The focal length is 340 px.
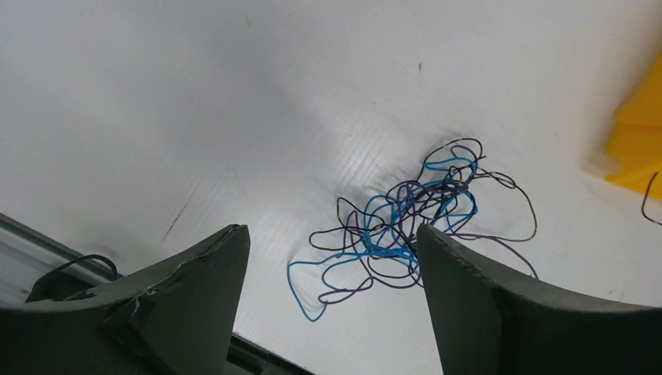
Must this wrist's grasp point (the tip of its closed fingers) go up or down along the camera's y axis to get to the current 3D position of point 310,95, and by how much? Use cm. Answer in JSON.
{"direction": "up", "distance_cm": 8.9}

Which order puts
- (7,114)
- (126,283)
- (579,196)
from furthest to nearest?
(579,196) > (7,114) > (126,283)

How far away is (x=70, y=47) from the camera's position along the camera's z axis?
0.225m

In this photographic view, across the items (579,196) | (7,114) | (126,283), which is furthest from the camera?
(579,196)

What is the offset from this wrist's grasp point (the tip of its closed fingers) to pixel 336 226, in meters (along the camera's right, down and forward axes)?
(0.002, 0.011, 0.132)

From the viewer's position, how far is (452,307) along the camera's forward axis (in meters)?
0.105

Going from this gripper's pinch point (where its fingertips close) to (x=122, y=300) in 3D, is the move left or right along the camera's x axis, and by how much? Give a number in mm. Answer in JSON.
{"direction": "left", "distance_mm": 41}

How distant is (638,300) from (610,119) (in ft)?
0.645

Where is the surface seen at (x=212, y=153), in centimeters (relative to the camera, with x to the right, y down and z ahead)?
(-9.2, -2.8, 25.4)

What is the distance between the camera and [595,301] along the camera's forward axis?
70 millimetres

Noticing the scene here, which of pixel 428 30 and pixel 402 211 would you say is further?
pixel 402 211

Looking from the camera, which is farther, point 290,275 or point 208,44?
point 290,275

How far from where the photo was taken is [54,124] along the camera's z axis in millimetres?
235

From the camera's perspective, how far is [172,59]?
0.769ft

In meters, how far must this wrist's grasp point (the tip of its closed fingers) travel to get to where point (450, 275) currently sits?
0.058

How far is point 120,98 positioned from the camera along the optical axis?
236 mm

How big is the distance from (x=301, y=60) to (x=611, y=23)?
0.812 ft

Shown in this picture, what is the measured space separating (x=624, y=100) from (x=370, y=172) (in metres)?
0.226

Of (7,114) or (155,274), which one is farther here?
(7,114)

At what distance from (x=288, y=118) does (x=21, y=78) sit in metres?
0.180

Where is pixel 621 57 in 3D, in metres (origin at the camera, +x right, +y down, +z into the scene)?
(0.234, -0.109, 0.274)

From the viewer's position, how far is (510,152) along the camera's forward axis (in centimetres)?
28.3

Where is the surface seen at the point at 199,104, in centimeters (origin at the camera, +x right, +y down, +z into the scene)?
(-9.9, -6.3, 24.4)

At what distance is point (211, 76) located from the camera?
24.0cm

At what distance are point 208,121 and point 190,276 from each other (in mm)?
182

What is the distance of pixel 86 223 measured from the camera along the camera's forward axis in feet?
0.837

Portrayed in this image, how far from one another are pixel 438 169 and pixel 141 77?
23.3 centimetres
